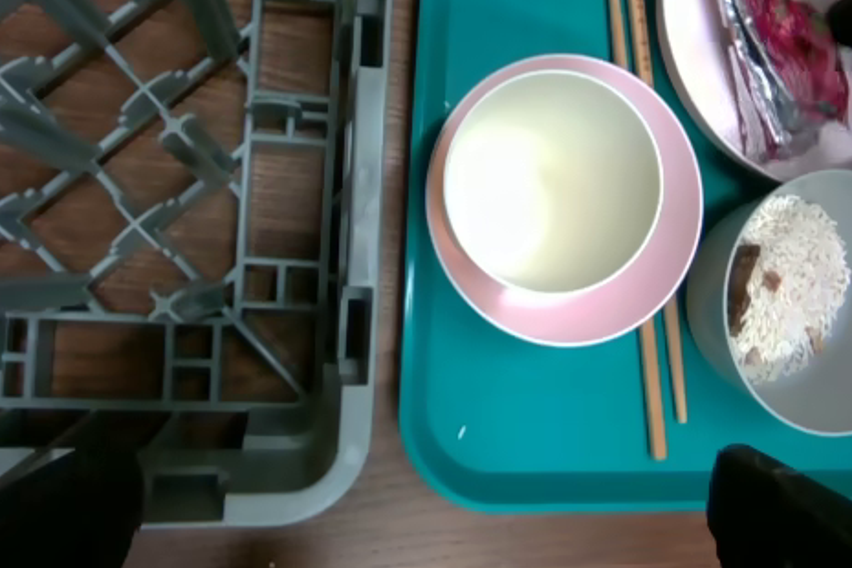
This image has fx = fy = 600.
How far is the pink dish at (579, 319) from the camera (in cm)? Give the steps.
True size ≈ 11.5 cm
Edges: (563, 55), (563, 345)
Size in pixels = 345 − 55 = 290 px
Distance = focal length × true size / size in pixels = 600 × 11.5 / 290 = 23.8 cm
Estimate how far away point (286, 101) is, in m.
0.242
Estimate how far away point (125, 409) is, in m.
0.243
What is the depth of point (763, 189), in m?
0.314
